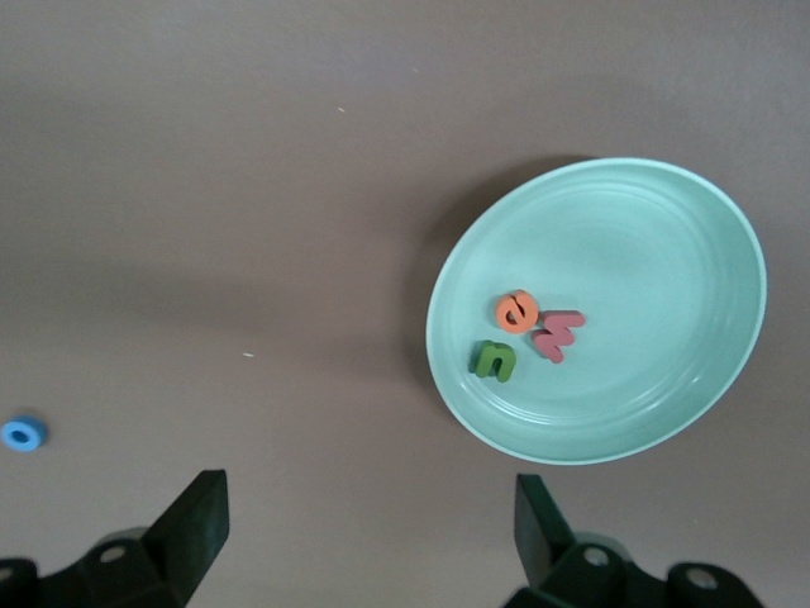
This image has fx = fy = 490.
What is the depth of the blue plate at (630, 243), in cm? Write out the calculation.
Actual span ~ 19.6 cm
Opposite edges: (450, 408), (741, 214)
Span in pixels = sqrt((741 - 450)**2 + (408 - 214)**2) = 350 px
Distance = focal length * actual span / span in pixels = 490 * 19.6 / 350 = 27.4 cm
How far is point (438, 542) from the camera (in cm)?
38.7
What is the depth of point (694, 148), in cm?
27.3
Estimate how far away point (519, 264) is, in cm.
29.2
